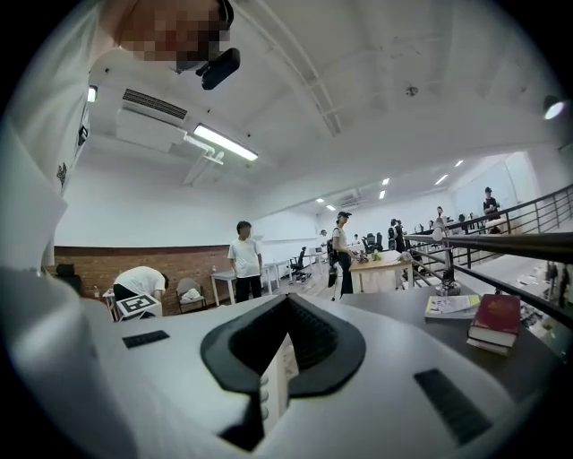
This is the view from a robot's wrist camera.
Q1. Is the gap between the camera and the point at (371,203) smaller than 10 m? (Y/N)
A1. Y.

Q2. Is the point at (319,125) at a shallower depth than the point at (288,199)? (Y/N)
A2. Y.

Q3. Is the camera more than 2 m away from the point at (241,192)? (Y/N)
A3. Y.

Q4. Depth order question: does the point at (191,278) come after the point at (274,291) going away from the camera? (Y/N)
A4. N.

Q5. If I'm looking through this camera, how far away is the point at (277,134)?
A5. From the viewpoint of this photo, the point at (277,134) is 2.5 m away.

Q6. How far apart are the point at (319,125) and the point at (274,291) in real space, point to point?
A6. Measured in 3D, the distance from the point at (319,125) to the point at (274,291) is 4.1 m.

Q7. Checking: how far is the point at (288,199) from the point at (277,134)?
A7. Straight-line distance, the point at (288,199) to the point at (277,134): 1.5 m.

